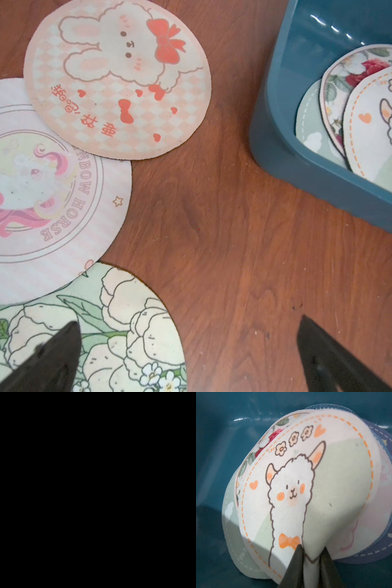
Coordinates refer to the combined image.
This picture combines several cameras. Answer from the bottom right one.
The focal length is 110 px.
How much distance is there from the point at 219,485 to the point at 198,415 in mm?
112

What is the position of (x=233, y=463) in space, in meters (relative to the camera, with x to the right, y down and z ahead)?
(-0.101, -0.043, 0.208)

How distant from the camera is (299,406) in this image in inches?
6.86

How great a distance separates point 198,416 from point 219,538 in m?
0.187

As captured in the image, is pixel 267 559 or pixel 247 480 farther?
pixel 247 480

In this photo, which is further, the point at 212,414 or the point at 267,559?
the point at 212,414

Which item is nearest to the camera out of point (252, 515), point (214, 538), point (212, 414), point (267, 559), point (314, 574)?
point (314, 574)

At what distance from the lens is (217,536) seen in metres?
0.183

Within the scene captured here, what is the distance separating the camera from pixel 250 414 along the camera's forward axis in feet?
0.716

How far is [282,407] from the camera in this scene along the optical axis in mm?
188

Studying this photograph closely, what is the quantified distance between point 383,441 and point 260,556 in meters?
0.193

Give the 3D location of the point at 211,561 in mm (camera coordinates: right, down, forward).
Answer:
(-112, 93, 175)

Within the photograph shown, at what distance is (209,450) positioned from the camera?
23.0 centimetres

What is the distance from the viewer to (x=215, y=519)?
0.192 m

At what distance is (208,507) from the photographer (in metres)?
0.202

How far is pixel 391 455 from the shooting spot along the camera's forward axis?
4.46 inches

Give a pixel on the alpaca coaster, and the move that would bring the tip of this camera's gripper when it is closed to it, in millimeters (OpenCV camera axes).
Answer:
(296, 487), offset (-14, -52, 19)
